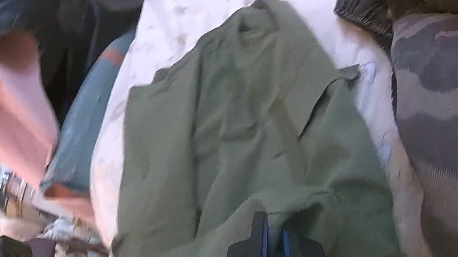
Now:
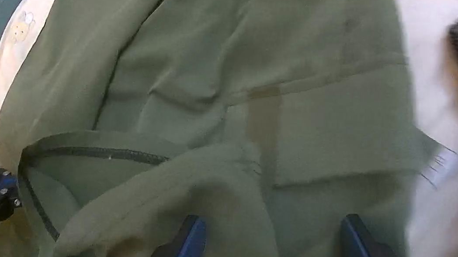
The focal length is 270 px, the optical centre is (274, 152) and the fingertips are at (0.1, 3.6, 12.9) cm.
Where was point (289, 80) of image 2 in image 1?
[281, 91]
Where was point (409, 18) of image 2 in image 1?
[317, 23]
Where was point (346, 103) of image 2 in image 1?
[304, 79]
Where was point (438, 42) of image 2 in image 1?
[337, 24]
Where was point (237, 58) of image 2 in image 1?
[254, 100]
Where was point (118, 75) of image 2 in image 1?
[197, 146]
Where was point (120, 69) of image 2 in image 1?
[196, 143]
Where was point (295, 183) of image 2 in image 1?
[304, 128]
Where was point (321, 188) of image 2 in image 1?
[314, 119]
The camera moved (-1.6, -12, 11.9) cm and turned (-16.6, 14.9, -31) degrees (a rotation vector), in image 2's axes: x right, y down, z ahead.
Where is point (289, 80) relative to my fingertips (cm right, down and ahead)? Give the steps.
Match in image 1: (281, 91)
Lens distortion: small
With the camera's turn undone = (281, 91) rotated by (16.6, -14.9, 31) degrees = (267, -3)
Shift in y = -3 - 80 = -83 px
Pixels from centre = -3 - 152 = -155 px
Depth = (focal length * move down - pixels from centre * move ahead) / shift = (270 * (-12) - (-155) * 11.9) / (-83) = (-3240 - (-1844.5)) / (-83) = -1395.5 / (-83) = 16.8 cm
Right of the camera = (x - centre x) * depth / focal length = (289 - 274) * 16.8 / 270 = 0.9 cm
Down from the camera = (y - centre y) * depth / focal length = (80 - 152) * 16.8 / 270 = -4.5 cm
Offset = (right, down, depth) - fingertips = (0.9, -4.5, 16.8) - (0.1, 3.6, 12.9) = (0.8, -8.1, 3.9) cm
Between the fingers? no
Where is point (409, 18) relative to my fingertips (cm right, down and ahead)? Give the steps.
Match in image 1: (317, 23)
Lens distortion: too large to triangulate
Estimated depth ≈ 17.7 cm
Right of the camera ≈ 10.9 cm
Down from the camera ≈ -10.8 cm
Offset = (right, down, depth) - fingertips = (10.9, -10.8, 17.7) - (0.1, 3.6, 12.9) = (10.8, -14.4, 4.8) cm
Between the fingers? no
